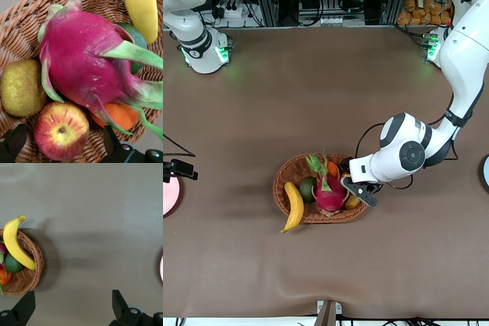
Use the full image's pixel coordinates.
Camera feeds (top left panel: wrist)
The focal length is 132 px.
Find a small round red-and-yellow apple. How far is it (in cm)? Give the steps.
Position in the image: (61, 134)
Edge pixels: (33, 131), (89, 131)
Apparent size = 89 - 33 = 56 px
Physical size ≈ 6.6 cm
Distance from the camera = focal length * physical size / apparent size = 132 * 6.6 / 56 = 15.6 cm
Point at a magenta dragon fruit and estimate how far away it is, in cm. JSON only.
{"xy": [83, 65], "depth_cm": 12.1}
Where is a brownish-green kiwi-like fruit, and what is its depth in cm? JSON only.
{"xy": [22, 87], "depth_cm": 13.8}
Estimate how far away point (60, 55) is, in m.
0.13
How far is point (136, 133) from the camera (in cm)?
20.4
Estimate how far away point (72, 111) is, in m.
0.15
